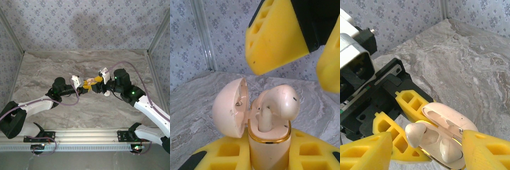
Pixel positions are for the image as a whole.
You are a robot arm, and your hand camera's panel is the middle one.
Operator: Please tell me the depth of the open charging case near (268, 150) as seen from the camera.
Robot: Around 60 millimeters.
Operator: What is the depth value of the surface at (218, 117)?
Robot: That's 63 millimeters.
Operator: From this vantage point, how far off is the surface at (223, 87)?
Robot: Somewhere near 608 millimeters.
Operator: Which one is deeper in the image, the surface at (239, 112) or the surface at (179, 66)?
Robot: Farther: the surface at (179, 66)
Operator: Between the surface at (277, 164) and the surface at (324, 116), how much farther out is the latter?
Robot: by 343 millimeters
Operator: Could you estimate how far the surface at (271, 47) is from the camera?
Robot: Its depth is about 95 millimeters.
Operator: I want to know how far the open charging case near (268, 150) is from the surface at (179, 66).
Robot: Straight line: 702 millimeters.
